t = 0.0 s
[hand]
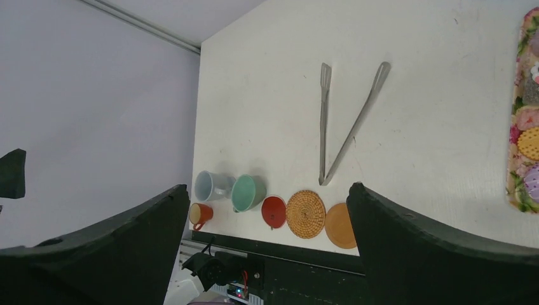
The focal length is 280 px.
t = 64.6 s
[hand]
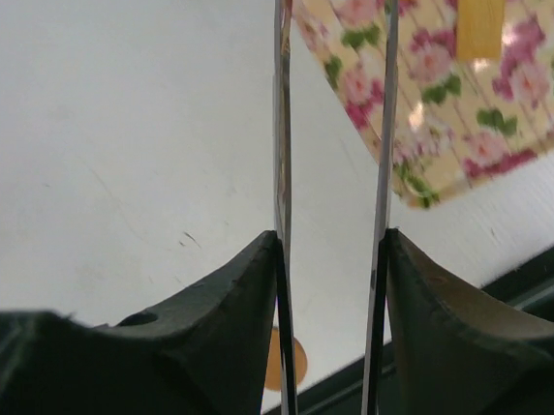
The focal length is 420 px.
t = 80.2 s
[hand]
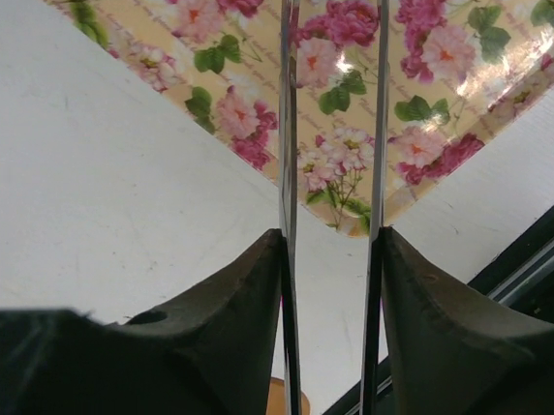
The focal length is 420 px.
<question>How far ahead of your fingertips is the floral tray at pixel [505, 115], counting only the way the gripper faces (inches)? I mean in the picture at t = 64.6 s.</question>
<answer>~7.6 inches</answer>
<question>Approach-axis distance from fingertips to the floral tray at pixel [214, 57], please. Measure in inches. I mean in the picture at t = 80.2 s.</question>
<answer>~6.4 inches</answer>
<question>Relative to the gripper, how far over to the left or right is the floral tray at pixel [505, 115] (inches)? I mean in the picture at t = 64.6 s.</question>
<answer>Right by 5.8 inches</answer>
